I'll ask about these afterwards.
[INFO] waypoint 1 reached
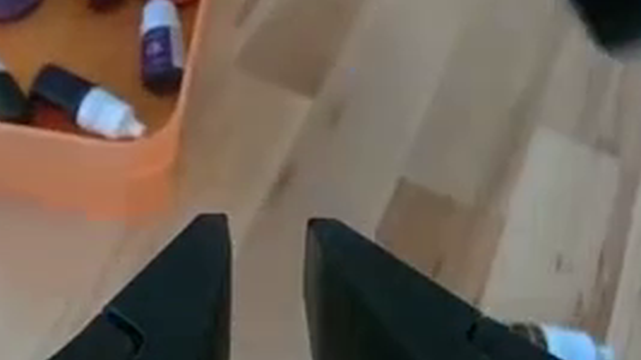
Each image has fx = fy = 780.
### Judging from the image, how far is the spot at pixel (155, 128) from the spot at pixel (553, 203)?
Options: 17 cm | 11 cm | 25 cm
17 cm

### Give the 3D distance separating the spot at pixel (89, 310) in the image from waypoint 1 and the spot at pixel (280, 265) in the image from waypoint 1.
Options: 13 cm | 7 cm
7 cm

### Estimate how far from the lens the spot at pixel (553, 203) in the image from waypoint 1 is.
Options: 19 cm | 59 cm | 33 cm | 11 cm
33 cm

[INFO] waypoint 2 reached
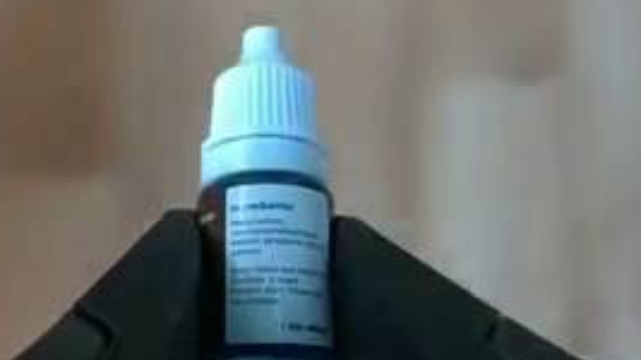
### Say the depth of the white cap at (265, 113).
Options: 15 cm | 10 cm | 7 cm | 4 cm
10 cm

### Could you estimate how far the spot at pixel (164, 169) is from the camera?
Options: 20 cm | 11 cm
20 cm

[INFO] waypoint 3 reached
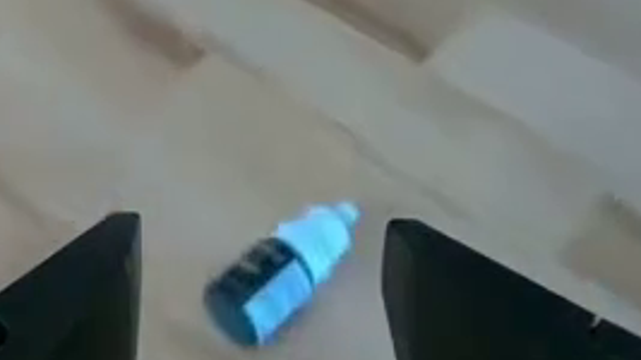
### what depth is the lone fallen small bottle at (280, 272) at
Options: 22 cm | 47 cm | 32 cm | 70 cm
22 cm

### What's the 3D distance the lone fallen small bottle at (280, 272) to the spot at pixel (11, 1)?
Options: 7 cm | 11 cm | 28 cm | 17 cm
17 cm

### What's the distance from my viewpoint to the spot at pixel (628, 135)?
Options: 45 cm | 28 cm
28 cm

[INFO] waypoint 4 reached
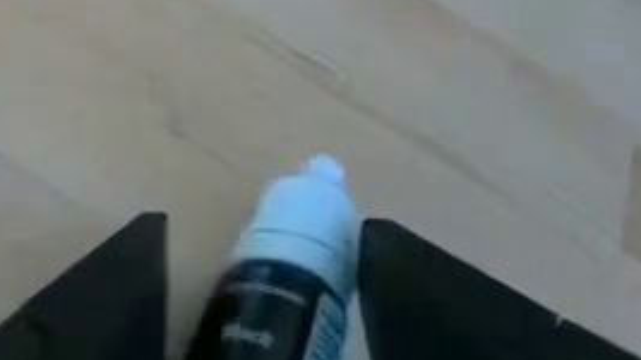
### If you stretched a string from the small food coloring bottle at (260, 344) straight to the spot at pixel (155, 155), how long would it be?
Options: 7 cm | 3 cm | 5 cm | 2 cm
5 cm

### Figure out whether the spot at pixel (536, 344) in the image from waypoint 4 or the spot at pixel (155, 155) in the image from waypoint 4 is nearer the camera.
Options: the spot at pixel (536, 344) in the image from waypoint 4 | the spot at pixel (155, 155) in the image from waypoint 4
the spot at pixel (536, 344) in the image from waypoint 4

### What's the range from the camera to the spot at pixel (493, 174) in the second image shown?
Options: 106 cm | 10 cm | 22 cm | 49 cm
22 cm

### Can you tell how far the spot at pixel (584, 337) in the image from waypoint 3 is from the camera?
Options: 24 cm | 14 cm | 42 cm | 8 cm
8 cm

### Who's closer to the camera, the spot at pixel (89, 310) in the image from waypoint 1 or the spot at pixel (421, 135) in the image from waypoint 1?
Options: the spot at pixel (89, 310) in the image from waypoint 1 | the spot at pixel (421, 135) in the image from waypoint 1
the spot at pixel (89, 310) in the image from waypoint 1

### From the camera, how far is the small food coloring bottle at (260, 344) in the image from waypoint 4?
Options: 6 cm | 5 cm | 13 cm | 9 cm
9 cm

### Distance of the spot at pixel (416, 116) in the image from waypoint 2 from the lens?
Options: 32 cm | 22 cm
22 cm

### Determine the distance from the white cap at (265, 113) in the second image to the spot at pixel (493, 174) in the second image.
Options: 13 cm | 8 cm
13 cm

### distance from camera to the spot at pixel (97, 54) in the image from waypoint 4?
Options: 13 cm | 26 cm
13 cm

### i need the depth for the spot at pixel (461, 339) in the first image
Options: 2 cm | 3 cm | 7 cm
7 cm

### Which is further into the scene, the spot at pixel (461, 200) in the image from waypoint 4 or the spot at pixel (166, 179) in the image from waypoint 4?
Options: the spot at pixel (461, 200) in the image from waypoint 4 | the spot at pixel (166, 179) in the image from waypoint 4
the spot at pixel (461, 200) in the image from waypoint 4

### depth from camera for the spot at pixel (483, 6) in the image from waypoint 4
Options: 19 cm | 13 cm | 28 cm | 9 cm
19 cm

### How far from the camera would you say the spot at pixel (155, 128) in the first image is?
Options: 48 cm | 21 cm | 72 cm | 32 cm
32 cm

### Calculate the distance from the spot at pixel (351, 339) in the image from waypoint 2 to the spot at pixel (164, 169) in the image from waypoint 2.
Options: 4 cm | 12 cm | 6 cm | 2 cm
12 cm

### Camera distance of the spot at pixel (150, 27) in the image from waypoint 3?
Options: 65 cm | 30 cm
30 cm

